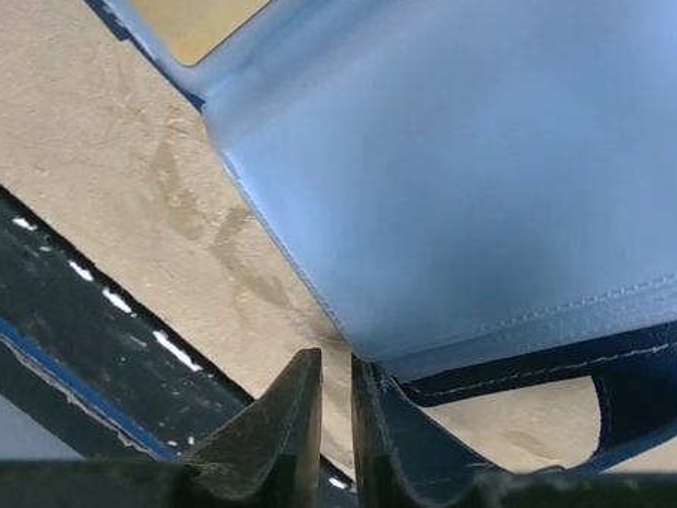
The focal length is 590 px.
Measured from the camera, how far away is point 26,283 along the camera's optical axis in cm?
18.9

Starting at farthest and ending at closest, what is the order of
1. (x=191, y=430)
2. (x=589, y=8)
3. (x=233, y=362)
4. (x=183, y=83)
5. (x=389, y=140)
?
1. (x=191, y=430)
2. (x=233, y=362)
3. (x=183, y=83)
4. (x=389, y=140)
5. (x=589, y=8)

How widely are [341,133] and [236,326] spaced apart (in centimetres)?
8.0

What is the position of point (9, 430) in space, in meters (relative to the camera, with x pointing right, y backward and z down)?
(-0.150, -0.263, 0.081)

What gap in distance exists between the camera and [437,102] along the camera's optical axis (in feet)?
0.30

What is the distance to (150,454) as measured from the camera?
221 millimetres

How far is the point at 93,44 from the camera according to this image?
0.12 metres

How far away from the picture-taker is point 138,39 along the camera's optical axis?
119 millimetres

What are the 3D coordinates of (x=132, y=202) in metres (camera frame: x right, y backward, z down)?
(-0.052, -0.150, -0.013)

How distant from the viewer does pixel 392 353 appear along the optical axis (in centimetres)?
12.7

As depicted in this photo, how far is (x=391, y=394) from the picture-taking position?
0.11m

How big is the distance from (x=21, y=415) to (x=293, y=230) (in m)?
0.20

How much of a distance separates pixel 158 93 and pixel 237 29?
1.08 inches

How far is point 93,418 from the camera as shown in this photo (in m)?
0.22

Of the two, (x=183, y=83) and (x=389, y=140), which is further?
(x=183, y=83)

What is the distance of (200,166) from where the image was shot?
0.441 feet

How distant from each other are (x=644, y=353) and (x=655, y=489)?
0.273 feet

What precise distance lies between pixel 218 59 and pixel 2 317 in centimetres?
14.7

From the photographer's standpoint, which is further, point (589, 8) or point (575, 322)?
point (575, 322)

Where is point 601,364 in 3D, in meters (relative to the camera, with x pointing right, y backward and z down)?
(0.050, -0.110, 0.021)

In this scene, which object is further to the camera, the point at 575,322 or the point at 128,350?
the point at 128,350

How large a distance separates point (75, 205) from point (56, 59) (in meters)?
0.04

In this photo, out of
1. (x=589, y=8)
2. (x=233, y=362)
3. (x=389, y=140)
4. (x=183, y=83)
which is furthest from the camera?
(x=233, y=362)
